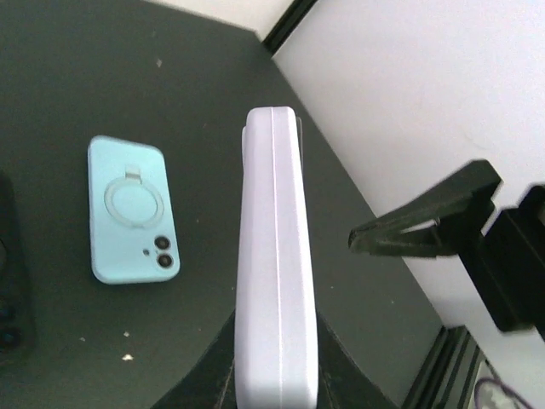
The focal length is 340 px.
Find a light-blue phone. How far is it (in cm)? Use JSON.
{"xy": [131, 221], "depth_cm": 31.3}
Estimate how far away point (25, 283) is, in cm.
24.6
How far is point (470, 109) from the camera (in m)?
0.570
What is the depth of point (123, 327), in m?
0.273
